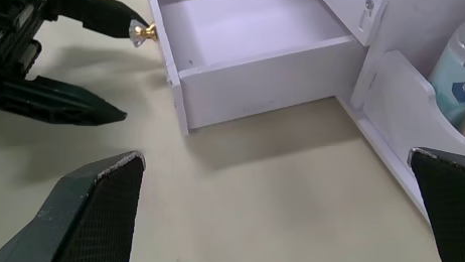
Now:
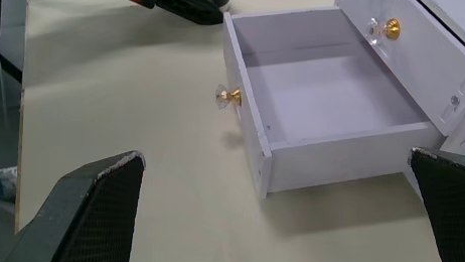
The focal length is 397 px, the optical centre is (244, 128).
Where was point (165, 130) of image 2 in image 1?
[85, 78]
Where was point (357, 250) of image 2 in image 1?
[289, 177]
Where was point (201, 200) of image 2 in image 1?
[123, 143]
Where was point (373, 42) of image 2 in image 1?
out of view
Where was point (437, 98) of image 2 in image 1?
[353, 5]
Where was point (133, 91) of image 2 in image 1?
[50, 41]
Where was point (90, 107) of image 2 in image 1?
hidden
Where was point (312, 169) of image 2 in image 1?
[233, 98]
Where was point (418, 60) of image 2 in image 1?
out of view
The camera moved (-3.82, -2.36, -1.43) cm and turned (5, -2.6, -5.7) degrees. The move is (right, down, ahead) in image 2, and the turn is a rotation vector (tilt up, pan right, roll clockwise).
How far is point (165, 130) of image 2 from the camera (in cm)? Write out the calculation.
Same point in image 1: (85, 78)
Lens distortion: small
Corrected for the turn = (85, 78) rotated by (-5, 2.6, 5.7) degrees = (111, 99)
Shift in x = 111 - 165 = -54 px
Pixels from centre = 111 - 244 = -133 px
Depth = (focal length · move right - pixels from centre · move ahead) / shift = (397 · (-3.82) - (-133) · (-1.43)) / (-54) = (-1516.54 - 190.19) / (-54) = -1706.73 / (-54) = 31.6 cm
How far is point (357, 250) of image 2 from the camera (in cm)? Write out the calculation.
Same point in image 1: (289, 177)
Lens distortion: small
Corrected for the turn = (289, 177) rotated by (-5, 2.6, 5.7) degrees = (301, 218)
Shift in x = 301 - 357 = -56 px
Pixels from centre = 301 - 244 = 57 px
Depth = (focal length · move right - pixels from centre · move ahead) / shift = (397 · (-3.82) - 57 · (-1.43)) / (-56) = (-1516.54 - (-81.51)) / (-56) = -1435.03 / (-56) = 25.6 cm
